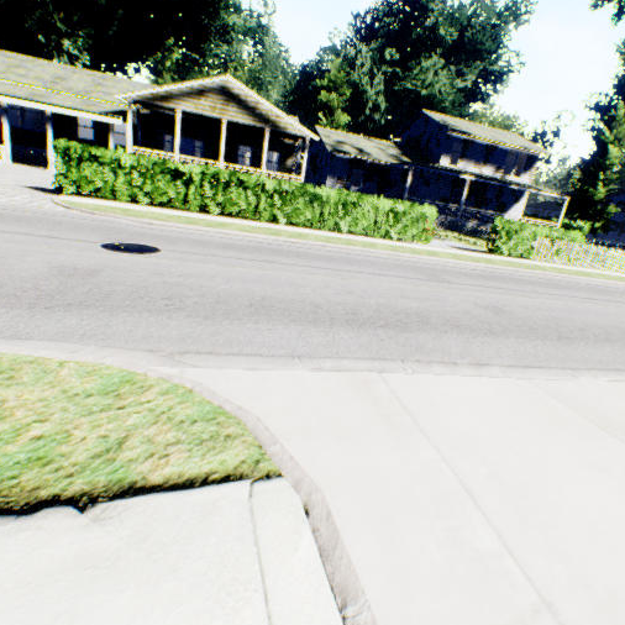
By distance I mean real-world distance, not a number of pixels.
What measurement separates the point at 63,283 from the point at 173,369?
124 inches

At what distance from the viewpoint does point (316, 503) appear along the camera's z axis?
2.53m

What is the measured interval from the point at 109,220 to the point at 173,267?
16.3 ft

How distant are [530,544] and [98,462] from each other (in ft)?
9.30

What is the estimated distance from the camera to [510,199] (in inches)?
1456

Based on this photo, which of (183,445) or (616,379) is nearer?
(183,445)

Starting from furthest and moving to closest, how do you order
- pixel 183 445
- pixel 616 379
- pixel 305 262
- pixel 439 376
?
1. pixel 305 262
2. pixel 616 379
3. pixel 439 376
4. pixel 183 445

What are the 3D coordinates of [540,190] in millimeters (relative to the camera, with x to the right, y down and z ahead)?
(19167, -10245, 31668)

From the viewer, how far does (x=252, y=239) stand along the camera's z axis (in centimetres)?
1249

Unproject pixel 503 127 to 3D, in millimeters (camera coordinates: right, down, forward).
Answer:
(33069, -31969, 65514)

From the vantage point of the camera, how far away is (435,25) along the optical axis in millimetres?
45642

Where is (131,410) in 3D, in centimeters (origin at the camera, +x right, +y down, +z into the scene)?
(-139, 76, 320)

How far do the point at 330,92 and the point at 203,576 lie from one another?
5118 centimetres

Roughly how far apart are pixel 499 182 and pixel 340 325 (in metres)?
30.7

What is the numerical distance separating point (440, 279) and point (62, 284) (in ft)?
28.6

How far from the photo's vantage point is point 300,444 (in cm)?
314

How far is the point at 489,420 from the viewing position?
12.7ft

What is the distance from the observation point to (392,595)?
6.83 feet

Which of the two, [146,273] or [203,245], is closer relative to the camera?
[146,273]

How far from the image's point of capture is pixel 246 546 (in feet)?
7.19

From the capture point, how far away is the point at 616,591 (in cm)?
225

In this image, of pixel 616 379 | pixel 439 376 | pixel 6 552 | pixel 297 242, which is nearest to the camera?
pixel 6 552

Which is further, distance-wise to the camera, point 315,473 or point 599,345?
point 599,345
